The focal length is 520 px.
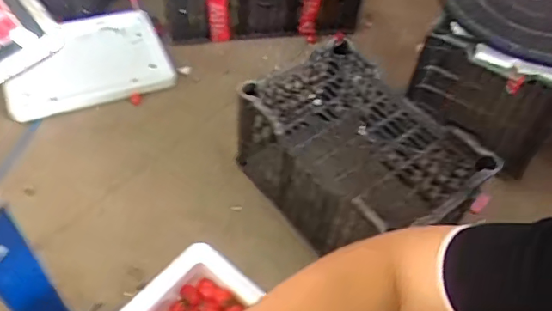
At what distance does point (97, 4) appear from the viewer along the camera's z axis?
1243 mm

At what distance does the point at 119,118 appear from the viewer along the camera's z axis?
1.101m

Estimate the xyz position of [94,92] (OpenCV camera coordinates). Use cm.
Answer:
(-39.7, -13.8, 114.2)

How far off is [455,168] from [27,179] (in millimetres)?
795

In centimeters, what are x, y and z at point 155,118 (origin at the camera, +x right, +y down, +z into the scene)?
(-25.7, -8.0, 111.2)

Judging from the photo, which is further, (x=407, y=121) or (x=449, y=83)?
(x=449, y=83)

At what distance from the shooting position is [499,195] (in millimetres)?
1050

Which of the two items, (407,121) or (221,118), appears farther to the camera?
(221,118)

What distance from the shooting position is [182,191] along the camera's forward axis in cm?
101.8

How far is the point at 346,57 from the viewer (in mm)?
1008

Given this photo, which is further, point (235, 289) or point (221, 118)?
point (221, 118)

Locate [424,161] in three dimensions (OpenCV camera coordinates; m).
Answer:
(0.255, 0.011, 0.898)

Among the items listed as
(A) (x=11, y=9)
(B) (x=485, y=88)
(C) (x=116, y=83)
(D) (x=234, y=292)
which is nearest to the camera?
(A) (x=11, y=9)

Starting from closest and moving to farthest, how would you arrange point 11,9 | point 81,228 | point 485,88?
point 11,9, point 81,228, point 485,88

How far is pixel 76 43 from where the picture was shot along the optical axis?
1.183 metres

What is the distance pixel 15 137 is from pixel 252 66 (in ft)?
1.799

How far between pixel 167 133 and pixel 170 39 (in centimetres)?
28.0

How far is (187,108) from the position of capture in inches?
44.30

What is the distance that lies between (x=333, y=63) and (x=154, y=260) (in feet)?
1.625

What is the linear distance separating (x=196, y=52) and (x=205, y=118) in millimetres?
186

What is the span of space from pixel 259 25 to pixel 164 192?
19.59 inches

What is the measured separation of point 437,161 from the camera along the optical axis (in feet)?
2.953

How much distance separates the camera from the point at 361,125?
918 millimetres
